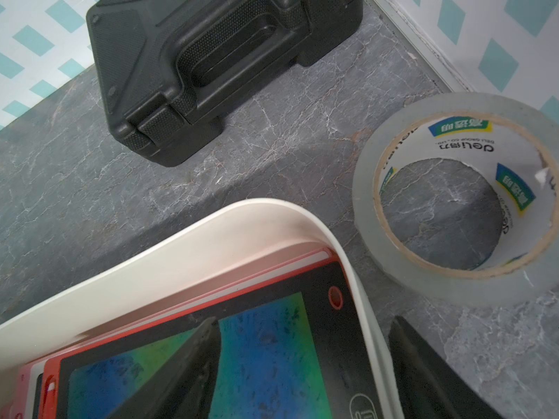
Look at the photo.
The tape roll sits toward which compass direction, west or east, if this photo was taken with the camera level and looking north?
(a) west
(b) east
(b)
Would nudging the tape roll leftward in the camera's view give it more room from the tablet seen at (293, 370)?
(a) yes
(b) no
(b)
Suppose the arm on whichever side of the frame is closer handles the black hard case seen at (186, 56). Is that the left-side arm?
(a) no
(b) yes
(b)
